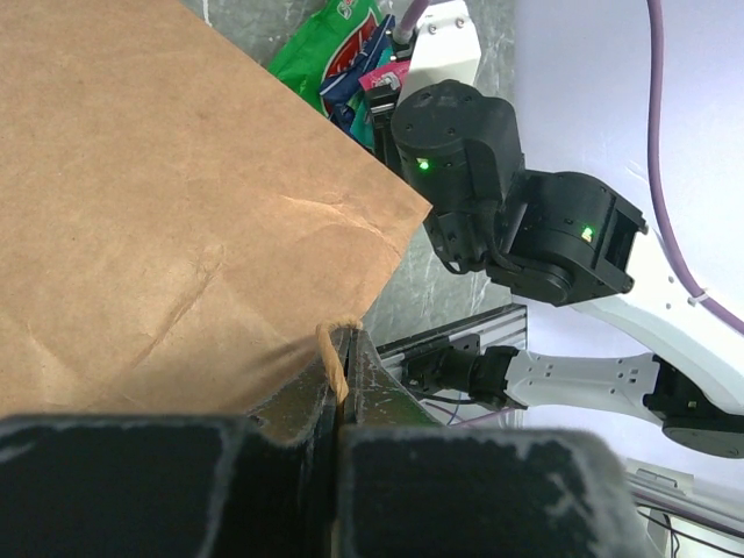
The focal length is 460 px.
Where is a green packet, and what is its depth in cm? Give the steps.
Location: (323, 47)
Edge pixels: (298, 29), (352, 59)
Apparent size = √((352 − 298)² + (59 − 29)²) = 62 px
True size ≈ 6.5 cm
Distance = focal length × true size ÷ apparent size = 460 × 6.5 ÷ 62 = 48.2 cm
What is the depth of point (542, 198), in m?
0.30
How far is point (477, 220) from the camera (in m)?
0.30
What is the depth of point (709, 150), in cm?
68.4
